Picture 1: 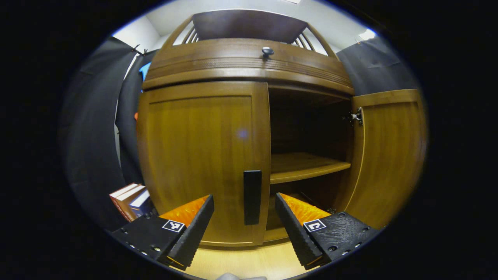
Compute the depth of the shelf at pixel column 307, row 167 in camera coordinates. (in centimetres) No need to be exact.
29
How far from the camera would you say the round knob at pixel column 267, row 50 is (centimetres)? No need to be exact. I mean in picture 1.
18
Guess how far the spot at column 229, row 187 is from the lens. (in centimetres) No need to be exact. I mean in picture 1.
21
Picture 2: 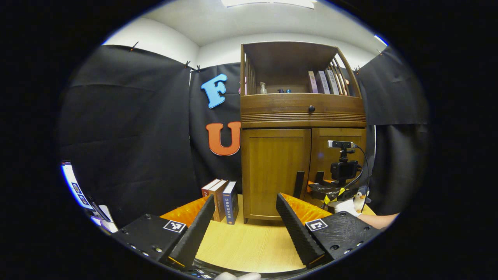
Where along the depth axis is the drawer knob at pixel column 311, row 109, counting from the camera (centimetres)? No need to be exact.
39
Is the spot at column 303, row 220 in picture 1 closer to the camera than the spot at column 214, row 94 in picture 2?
Yes
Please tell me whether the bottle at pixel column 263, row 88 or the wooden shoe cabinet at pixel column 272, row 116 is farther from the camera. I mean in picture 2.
bottle
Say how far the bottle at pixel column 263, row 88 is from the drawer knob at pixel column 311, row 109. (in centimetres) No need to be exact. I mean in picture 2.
45
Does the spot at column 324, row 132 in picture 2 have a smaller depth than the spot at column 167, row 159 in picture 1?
No
